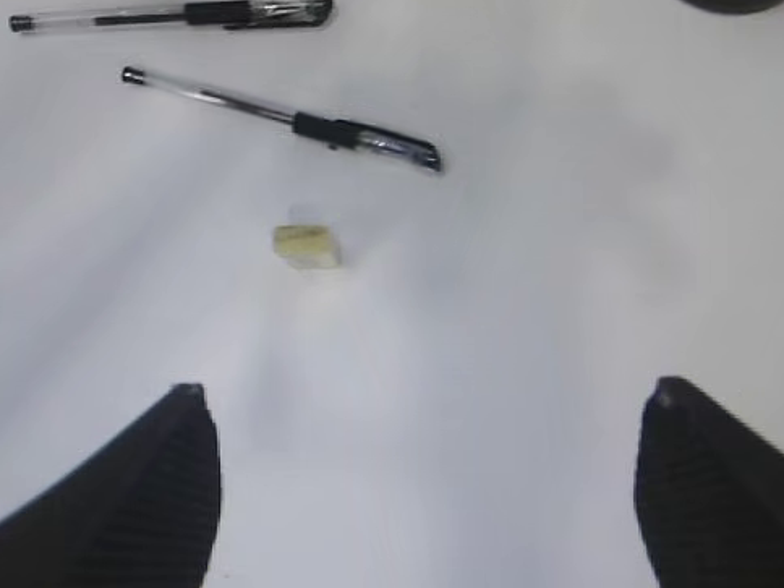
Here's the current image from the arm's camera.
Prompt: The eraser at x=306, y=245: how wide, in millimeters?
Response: ~26 mm

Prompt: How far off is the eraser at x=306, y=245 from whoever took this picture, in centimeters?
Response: ~31.9 cm

